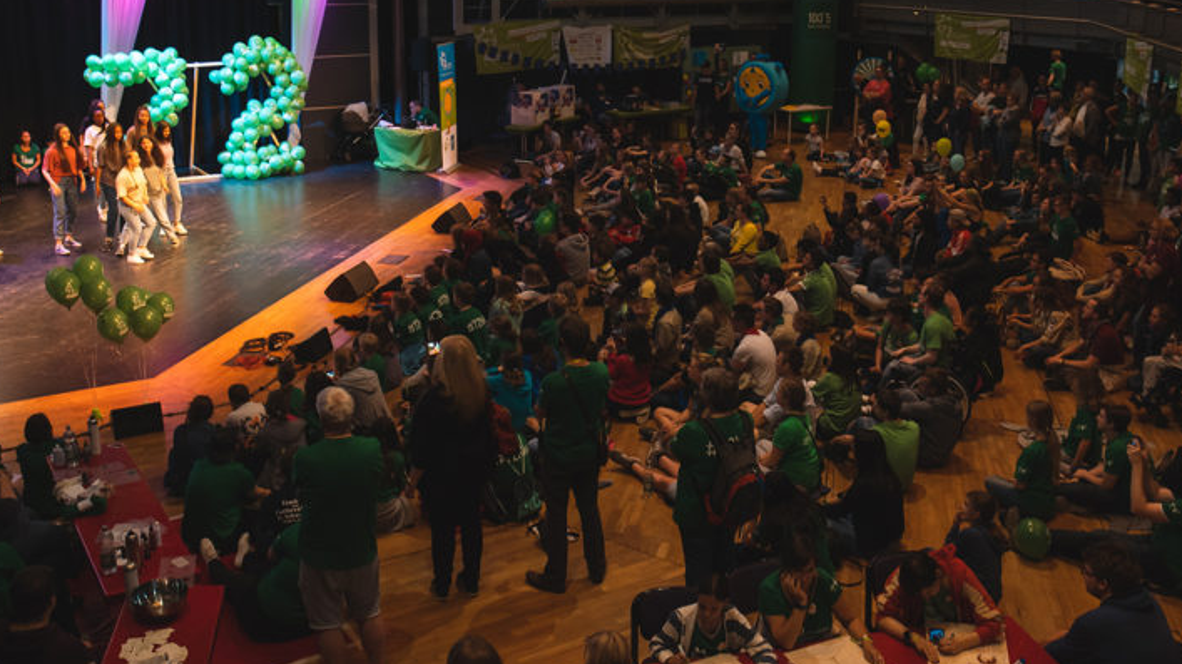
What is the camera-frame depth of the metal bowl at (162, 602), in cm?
411.3
